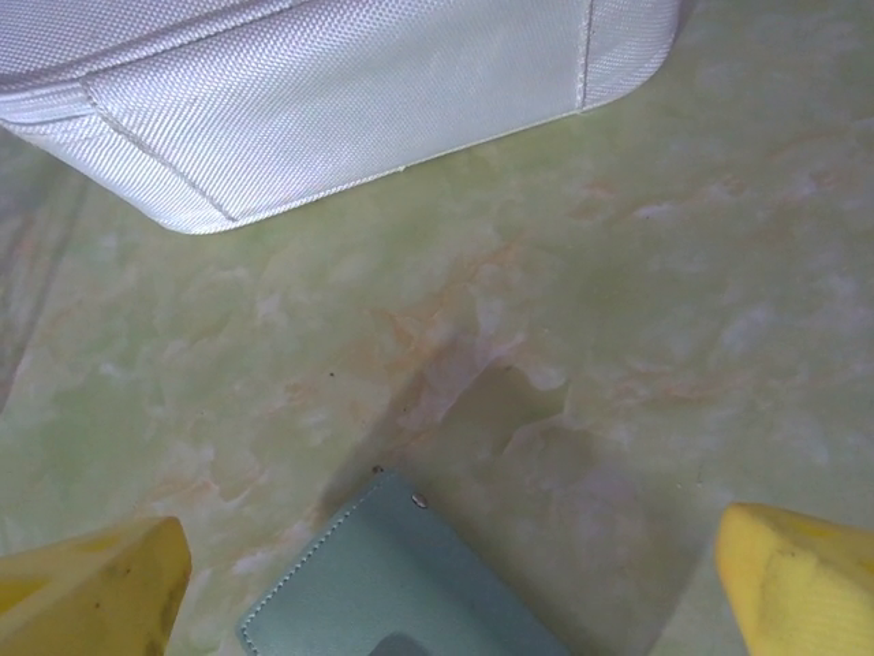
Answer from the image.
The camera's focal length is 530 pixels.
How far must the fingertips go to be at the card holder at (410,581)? Something like 3.5 in.
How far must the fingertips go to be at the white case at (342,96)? Something like 5.8 in.
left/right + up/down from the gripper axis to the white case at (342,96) Move the gripper 1.4 in to the left and 2.7 in up.
